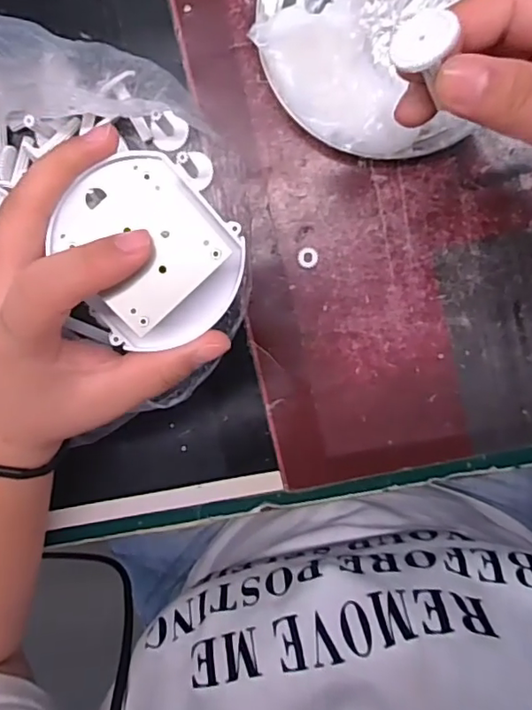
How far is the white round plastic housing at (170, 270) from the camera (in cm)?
19.8
